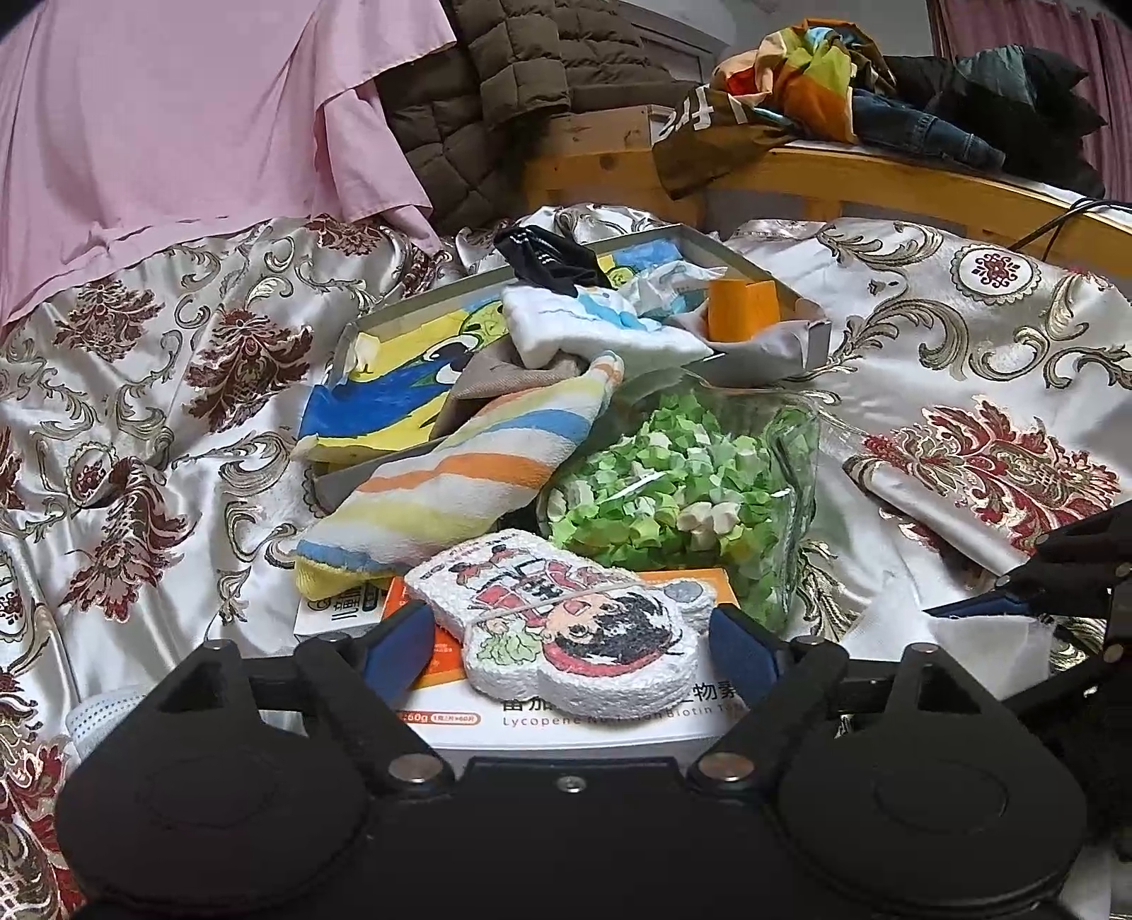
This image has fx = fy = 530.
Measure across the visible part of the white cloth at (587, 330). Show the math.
Physical size ≈ 11.3 cm
Endpoints: (506, 321), (703, 343)
Size in the image = √((703 - 506)² + (343 - 321)²) = 198 px
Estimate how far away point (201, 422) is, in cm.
41.7
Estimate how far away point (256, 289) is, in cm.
51.6
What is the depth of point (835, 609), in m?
0.200
